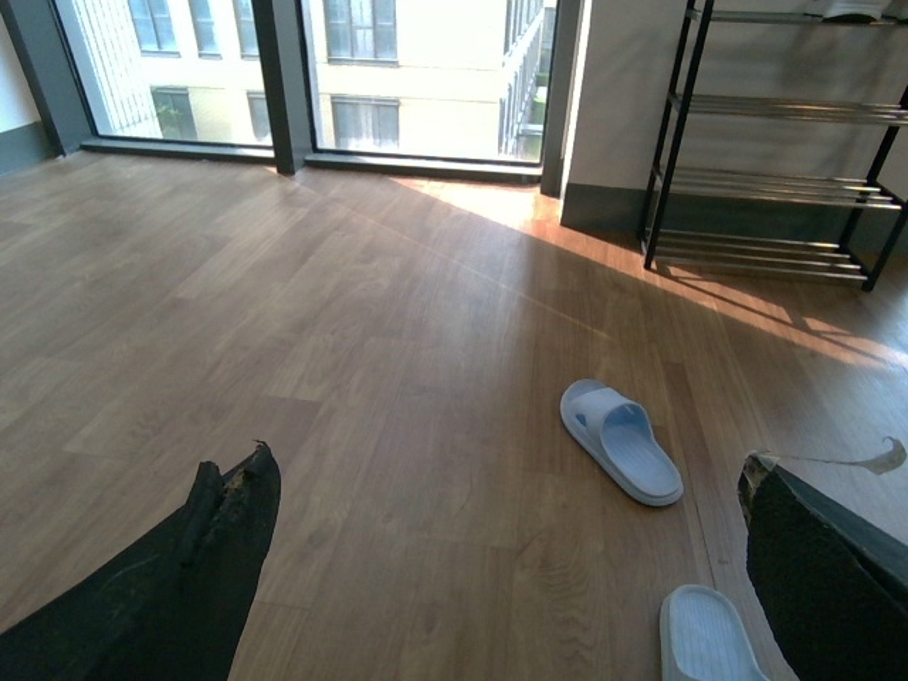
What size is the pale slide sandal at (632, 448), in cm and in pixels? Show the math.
Real span: about 23.7 cm
Edges: (571, 384), (678, 497)
Span in the image = sqrt((678 - 571)^2 + (497 - 384)^2) = 156 px
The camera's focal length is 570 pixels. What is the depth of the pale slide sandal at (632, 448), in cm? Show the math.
Depth = focal length * real span / span in the image = 570 * 23.7 / 156 = 86.6 cm
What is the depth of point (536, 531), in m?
0.703
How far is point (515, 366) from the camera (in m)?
0.977
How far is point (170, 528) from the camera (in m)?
0.077
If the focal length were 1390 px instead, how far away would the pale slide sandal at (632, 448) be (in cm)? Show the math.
Depth = focal length * real span / span in the image = 1390 * 23.7 / 156 = 211.2 cm
